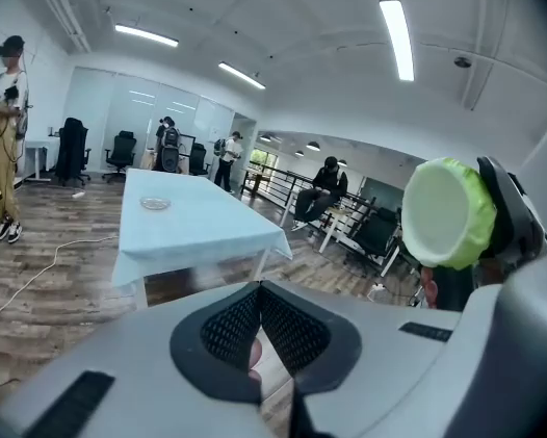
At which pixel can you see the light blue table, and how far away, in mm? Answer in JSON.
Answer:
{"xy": [194, 224], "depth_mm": 674}

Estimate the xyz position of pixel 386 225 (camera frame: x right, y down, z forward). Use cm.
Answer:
(201.9, 13.3, 255.5)

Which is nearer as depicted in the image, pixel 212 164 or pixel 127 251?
pixel 127 251

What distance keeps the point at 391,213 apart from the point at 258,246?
2.75 metres

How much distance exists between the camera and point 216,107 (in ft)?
11.73

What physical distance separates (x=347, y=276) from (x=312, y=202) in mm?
1256

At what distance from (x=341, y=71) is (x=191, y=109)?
3.79m

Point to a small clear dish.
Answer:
(157, 204)

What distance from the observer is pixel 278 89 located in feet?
13.02

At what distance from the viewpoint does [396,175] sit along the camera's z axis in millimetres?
3528

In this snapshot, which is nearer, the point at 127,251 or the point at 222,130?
the point at 127,251

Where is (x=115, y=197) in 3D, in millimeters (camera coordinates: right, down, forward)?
(-2499, -315, 1789)

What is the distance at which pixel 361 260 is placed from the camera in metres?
2.78

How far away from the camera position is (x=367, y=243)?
2.50 m

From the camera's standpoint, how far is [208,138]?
3845mm

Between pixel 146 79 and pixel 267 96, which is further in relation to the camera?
pixel 267 96

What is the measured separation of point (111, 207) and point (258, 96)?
497.8 cm

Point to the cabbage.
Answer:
(447, 215)

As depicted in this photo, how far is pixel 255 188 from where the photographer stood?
4.64 meters

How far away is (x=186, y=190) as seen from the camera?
103.2 cm
